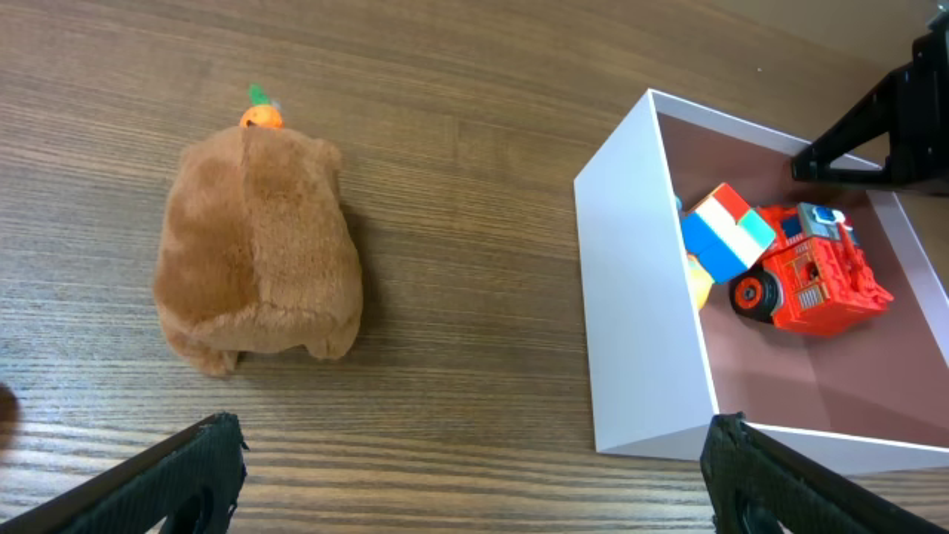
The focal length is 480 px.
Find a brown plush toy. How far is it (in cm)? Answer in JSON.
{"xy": [258, 275], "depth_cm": 17.2}
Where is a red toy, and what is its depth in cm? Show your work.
Pixel: (808, 289)
Edge pixels: (798, 331), (837, 211)
Size in the image = √((837 - 798)² + (331 - 211)²) = 126 px
Actual size ≈ 8.2 cm
Depth = focal length × actual size / size in the image = 480 × 8.2 / 126 = 31.2 cm
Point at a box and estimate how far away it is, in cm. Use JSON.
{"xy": [845, 393], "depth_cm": 30.8}
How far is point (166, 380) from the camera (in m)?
0.21
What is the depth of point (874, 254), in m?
0.31
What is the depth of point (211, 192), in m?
0.17
